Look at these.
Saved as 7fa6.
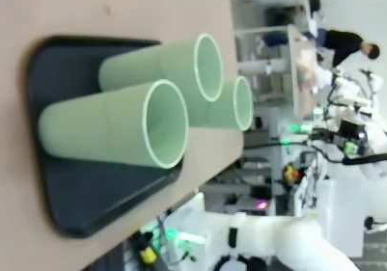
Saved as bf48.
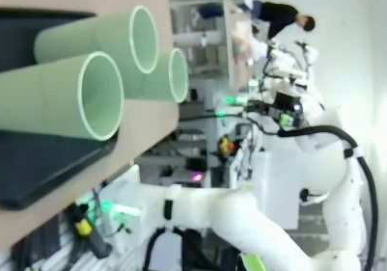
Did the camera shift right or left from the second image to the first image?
left
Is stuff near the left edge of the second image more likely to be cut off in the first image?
no
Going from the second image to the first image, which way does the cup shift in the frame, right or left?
right
